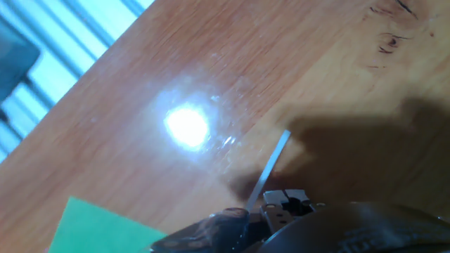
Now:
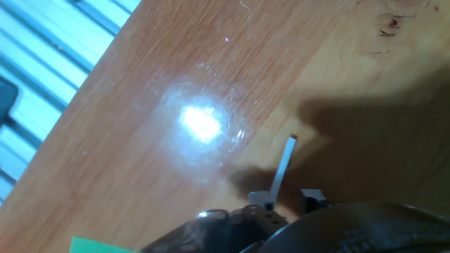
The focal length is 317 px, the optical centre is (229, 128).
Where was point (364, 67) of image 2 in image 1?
[361, 78]
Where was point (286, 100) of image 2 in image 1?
[287, 97]
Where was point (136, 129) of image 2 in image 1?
[144, 104]
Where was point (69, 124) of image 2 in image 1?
[83, 91]
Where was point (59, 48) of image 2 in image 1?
[84, 19]
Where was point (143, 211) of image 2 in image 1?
[140, 181]
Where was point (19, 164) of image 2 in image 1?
[28, 121]
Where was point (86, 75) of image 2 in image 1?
[105, 48]
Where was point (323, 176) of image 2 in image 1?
[310, 172]
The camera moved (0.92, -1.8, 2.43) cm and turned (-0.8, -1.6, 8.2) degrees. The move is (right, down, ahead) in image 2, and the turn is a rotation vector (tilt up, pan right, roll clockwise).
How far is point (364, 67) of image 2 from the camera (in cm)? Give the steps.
Same point in image 1: (361, 78)
Lens distortion: small
Without the rotation = (361, 78) rotated by (0.8, 1.6, -8.2) degrees = (363, 54)
Disparity in y = 54 - 67 = -13 px
Pixels from centre = 54 - 128 = -74 px
Depth = (focal length * move down - pixels from centre * move ahead) / disparity = (317 * (-1.8) - (-74) * 2.43) / (-13) = (-570.6 - (-179.82)) / (-13) = -390.78 / (-13) = 30.1 cm
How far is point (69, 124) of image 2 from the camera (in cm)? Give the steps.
Same point in image 1: (83, 91)
Lens distortion: small
Without the rotation = (83, 91) rotated by (0.8, 1.6, -8.2) degrees = (89, 107)
Disparity in x = 89 - 69 = 20 px
Pixels from centre = 89 - 229 = -140 px
Depth = (focal length * move right - pixels from centre * move ahead) / disparity = (317 * 0.92 - (-140) * 2.43) / 20 = (291.64 - (-340.2)) / 20 = 631.84 / 20 = 31.6 cm
